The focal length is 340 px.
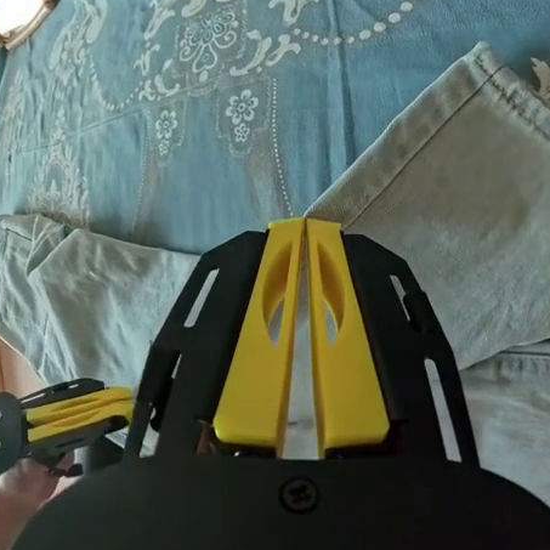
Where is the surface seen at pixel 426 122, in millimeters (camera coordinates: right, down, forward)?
(109, -109, 215)

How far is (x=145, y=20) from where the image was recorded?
414 mm

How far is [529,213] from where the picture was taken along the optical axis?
19.9cm

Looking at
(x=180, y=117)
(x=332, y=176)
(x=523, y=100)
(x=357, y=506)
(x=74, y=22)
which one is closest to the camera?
(x=357, y=506)

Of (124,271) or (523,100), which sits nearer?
(523,100)

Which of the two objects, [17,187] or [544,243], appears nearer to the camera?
[544,243]

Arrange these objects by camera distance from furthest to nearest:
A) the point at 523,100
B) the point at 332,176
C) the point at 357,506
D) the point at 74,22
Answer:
the point at 74,22 → the point at 332,176 → the point at 523,100 → the point at 357,506

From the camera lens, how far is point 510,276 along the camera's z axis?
20.5 centimetres

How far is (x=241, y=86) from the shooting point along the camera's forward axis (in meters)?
0.325

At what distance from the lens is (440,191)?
232 millimetres

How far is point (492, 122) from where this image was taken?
0.204 metres

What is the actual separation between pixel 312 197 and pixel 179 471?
0.262 m

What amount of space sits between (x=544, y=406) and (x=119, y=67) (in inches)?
25.89

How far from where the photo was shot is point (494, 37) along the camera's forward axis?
0.634 feet

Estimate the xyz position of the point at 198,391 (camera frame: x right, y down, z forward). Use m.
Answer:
(-0.016, 0.024, 0.070)

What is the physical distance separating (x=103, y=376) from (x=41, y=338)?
0.244 metres

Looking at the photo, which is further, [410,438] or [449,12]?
[449,12]

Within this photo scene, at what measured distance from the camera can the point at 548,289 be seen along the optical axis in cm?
18.4

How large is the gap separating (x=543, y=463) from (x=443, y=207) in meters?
0.215

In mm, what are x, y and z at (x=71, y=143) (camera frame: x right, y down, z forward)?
(-374, -224, 533)

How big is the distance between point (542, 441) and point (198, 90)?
47.4 cm

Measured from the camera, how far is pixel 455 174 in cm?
22.4

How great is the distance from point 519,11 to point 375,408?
31.5 centimetres
